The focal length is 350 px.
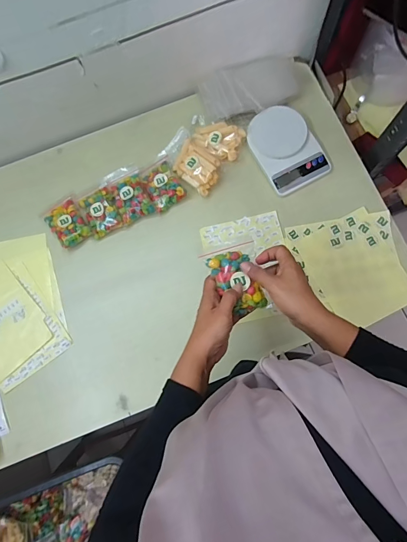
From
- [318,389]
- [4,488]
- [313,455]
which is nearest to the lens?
[313,455]

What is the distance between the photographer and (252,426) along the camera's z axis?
27.9 centimetres

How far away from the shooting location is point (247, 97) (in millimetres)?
724

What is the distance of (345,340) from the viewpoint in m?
0.435

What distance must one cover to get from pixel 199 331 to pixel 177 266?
0.927 ft

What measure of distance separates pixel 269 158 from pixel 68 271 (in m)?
0.483

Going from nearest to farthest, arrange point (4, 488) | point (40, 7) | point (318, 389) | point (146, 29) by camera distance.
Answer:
point (318, 389)
point (40, 7)
point (146, 29)
point (4, 488)

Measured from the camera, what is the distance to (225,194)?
0.732 meters

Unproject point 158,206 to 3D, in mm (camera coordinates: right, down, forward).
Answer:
(-95, -136, 721)

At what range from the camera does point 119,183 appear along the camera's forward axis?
73.3 centimetres

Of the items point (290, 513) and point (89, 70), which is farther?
point (89, 70)

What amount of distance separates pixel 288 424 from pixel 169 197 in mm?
540

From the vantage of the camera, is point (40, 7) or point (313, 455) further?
point (40, 7)

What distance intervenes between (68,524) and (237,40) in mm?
1153

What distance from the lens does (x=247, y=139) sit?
0.736 meters

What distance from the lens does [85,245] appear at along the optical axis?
72.5cm

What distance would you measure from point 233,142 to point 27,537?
977 mm

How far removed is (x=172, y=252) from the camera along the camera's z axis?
0.734 m

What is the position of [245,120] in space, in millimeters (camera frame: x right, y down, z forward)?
(92, -329, 754)

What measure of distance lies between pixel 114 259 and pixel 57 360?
0.232m

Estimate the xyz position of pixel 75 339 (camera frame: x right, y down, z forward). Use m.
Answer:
(-0.258, 0.138, 0.695)

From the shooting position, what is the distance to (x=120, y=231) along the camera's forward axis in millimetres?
725
